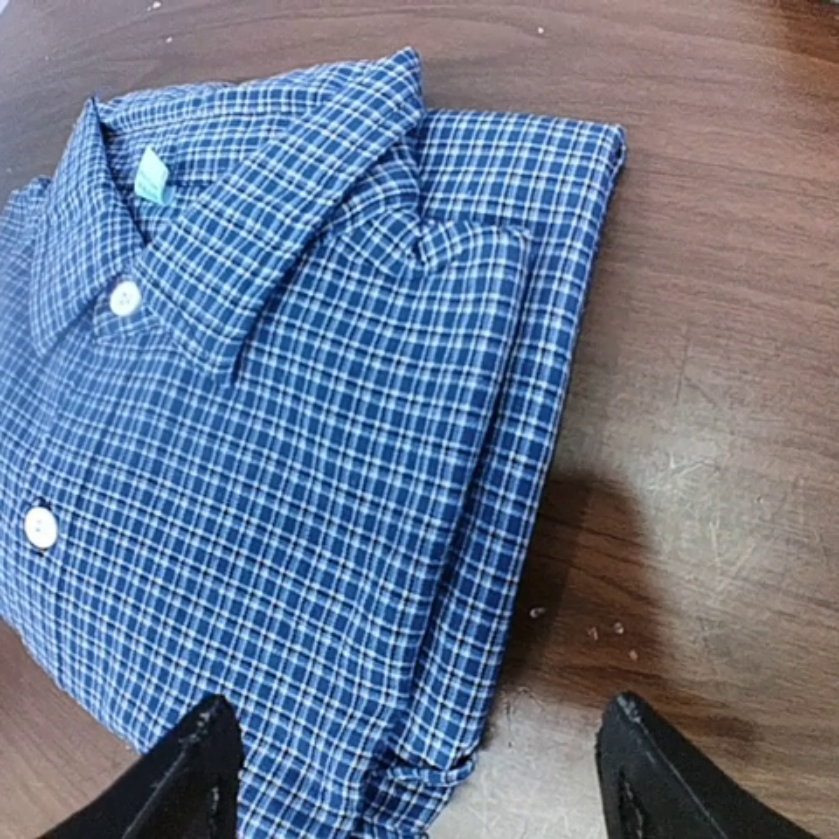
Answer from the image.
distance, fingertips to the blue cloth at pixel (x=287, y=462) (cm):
8.0
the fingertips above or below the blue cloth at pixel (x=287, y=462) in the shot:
below
